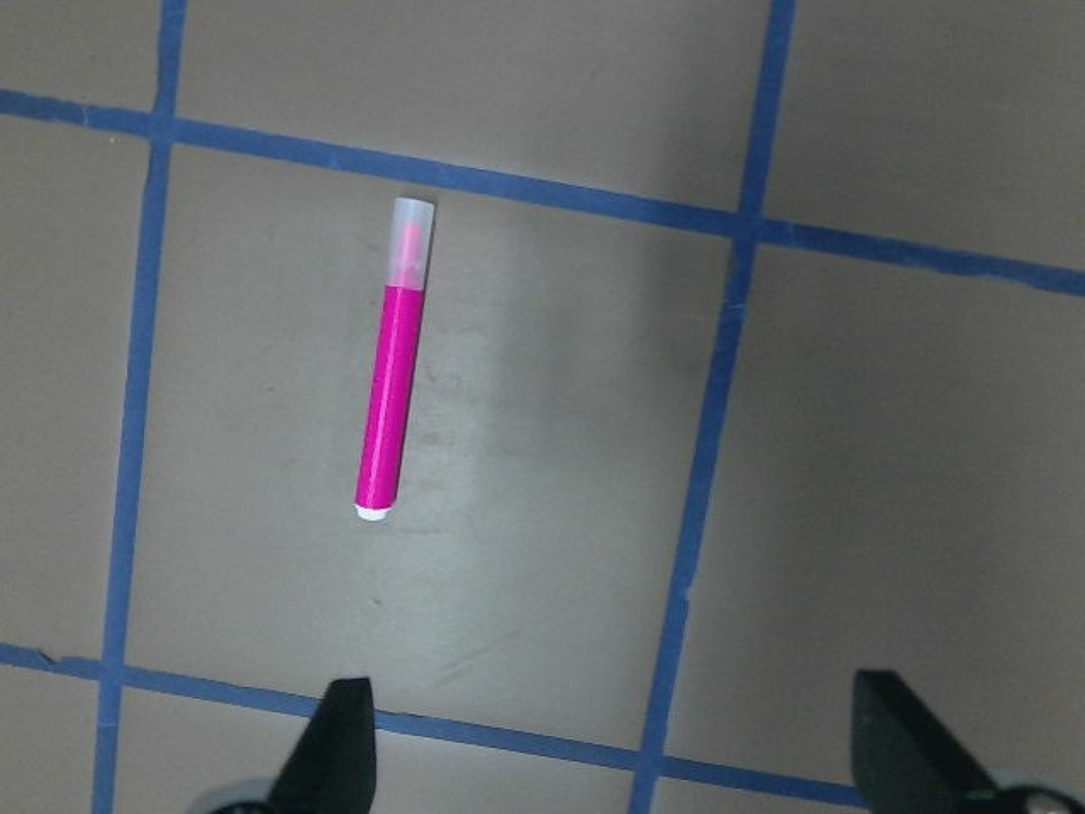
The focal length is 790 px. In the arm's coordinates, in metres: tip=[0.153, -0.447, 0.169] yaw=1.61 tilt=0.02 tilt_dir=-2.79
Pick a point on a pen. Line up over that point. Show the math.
Pen: pixel (392, 382)
Where the gripper would land: (582, 505)
Offset right in the image ≈ -0.078 m
Offset up in the image ≈ 0.054 m
Image right, in the arm's axes = (cos(yaw), sin(yaw)) = (cos(1.61), sin(1.61)) = (-0.039, 0.999)
Image up, in the arm's axes = (-sin(yaw), cos(yaw)) = (-0.999, -0.039)
Move = offset right × image right + offset up × image up = -0.078 × (-0.039, 0.999) + 0.054 × (-0.999, -0.039) = (-0.051, -0.080) m
New position = tip + move = (0.153, -0.447) + (-0.051, -0.080) = (0.102, -0.527) m
Length of the move = √((-0.051)² + (-0.080)²) = 0.095 m
Lined up already (within 0.02 m)? 0.095 ≥ 0.02, so no
